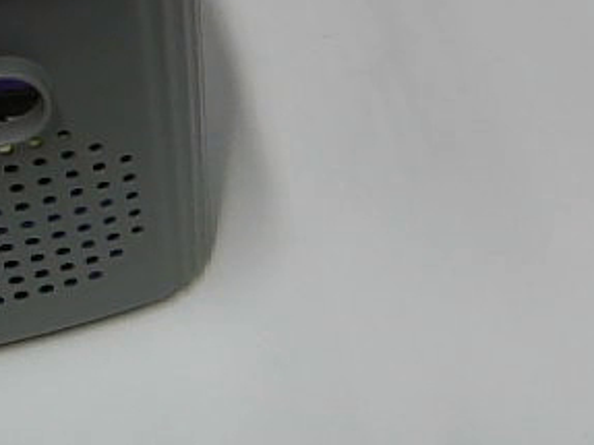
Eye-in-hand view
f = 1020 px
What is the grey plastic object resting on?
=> It is resting on a plain white surface.
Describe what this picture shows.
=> Part of a grey plastic object with rows of small holes and a larger rimmed opening sits at the left of a mostly bare white surface.
Quick one: depth of the worktop located at (528, 216)? Spell it out.
=> forty-eight centimetres
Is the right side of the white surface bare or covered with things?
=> The right side of the white surface is bare.
